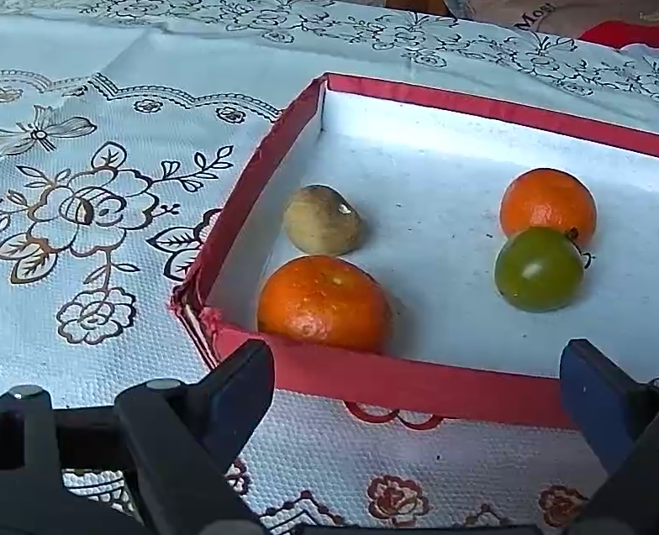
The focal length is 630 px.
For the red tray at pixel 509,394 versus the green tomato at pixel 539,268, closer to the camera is the red tray.
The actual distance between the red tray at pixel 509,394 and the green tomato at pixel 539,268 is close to 6 centimetres.
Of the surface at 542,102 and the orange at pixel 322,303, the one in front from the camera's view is the orange at pixel 322,303.
